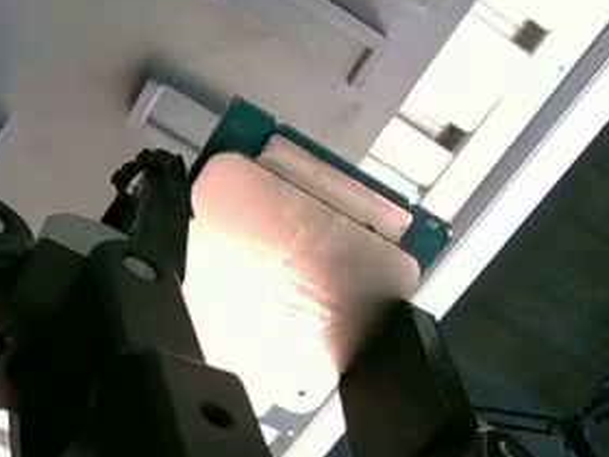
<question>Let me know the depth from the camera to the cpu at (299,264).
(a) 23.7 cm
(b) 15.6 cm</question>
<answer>(b)</answer>
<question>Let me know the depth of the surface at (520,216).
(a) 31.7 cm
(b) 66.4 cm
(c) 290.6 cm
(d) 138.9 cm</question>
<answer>(a)</answer>
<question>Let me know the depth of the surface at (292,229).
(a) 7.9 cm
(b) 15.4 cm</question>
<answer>(b)</answer>
